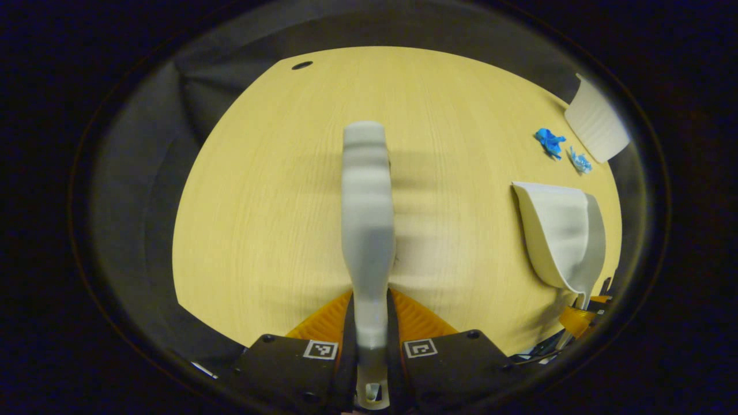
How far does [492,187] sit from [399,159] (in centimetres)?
12.6

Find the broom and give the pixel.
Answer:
[366,219]

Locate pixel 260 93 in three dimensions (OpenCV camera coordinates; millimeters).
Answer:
(-232, -281, 262)

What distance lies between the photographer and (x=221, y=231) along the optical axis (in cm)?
18.3

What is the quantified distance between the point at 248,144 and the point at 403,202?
0.244m

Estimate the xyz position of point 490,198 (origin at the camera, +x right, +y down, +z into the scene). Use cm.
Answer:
(14.7, -1.5, 18.6)

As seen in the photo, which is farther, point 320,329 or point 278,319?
point 278,319

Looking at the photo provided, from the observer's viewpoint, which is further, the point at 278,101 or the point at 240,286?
the point at 278,101

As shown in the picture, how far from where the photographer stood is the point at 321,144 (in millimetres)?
211

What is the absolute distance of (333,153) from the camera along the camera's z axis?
0.678 feet

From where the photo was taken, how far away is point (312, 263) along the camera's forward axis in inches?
6.75

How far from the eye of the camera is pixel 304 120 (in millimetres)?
224

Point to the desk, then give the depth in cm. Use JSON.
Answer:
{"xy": [260, 201], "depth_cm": 19.3}

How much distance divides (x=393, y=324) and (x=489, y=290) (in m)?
0.141

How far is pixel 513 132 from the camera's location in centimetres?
21.4

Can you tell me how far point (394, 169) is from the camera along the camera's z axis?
0.199 m

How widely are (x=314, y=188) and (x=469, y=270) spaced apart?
0.198 meters

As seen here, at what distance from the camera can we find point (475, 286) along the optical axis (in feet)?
0.520

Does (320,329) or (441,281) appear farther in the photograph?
(441,281)
